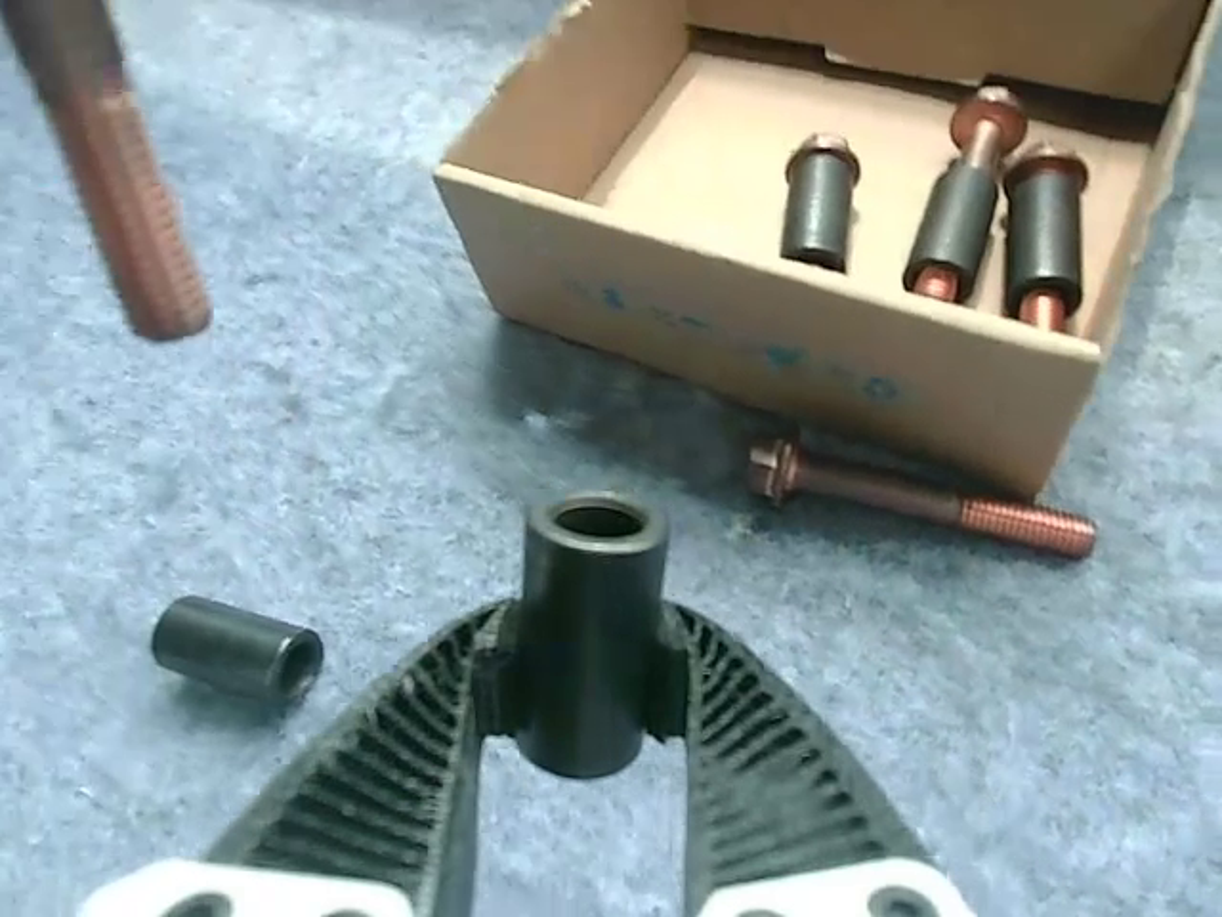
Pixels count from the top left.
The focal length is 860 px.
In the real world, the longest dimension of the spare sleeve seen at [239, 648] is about 4 centimeters.
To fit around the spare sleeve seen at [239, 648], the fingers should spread 2 centimeters.
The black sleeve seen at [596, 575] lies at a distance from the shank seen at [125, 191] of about 7 centimeters.
